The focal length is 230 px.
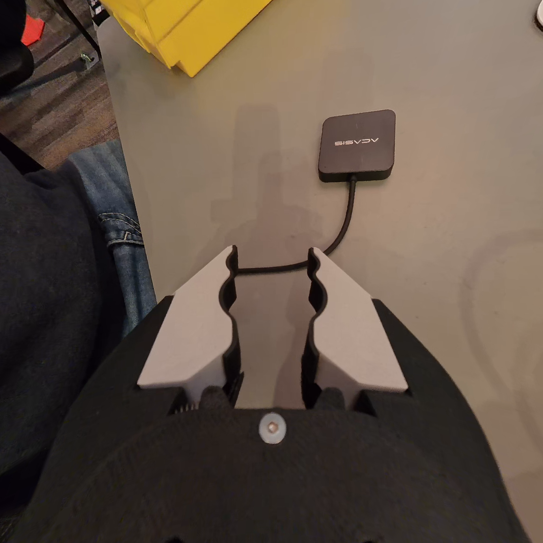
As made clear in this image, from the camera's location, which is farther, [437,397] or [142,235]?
[142,235]

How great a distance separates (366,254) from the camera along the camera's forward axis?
0.18m

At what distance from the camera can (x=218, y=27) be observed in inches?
11.02

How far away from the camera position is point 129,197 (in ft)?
0.96

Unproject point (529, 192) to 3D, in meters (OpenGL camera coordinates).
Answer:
(0.183, 0.056, -0.162)

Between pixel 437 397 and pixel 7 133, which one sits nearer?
pixel 437 397

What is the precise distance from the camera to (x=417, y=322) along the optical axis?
0.16 m

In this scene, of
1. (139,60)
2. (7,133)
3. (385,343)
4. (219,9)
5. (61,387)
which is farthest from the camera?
(7,133)

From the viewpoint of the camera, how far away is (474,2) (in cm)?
21.2

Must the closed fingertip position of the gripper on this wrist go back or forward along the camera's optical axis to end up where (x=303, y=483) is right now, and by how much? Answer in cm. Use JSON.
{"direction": "back", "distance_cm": 11.0}

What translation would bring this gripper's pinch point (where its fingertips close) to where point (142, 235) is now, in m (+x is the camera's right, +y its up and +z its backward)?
(-0.146, 0.026, -0.104)

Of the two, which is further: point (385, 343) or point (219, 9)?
point (219, 9)

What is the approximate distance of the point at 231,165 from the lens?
9.68 inches

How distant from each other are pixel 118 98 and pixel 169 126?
131 millimetres

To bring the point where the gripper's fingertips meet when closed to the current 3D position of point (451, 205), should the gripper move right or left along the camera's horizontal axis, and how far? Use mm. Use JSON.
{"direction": "right", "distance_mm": 137}

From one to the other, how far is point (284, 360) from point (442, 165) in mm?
201

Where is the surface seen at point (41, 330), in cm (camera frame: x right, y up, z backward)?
(-16.7, -4.3, -16.6)

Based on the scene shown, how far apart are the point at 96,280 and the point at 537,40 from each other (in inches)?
16.83

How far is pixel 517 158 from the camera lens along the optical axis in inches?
6.65

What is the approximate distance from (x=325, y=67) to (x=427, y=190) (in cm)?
17.8

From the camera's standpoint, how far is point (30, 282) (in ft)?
0.54

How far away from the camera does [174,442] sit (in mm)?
47

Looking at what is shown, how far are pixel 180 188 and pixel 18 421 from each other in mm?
232

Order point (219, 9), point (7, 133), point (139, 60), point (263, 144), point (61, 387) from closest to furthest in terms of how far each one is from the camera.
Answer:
point (61, 387) → point (263, 144) → point (219, 9) → point (139, 60) → point (7, 133)

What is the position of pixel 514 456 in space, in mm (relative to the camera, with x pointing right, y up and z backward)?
(139, -106, -130)

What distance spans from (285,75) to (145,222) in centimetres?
22.9

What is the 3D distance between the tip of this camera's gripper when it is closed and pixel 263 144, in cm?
14.9
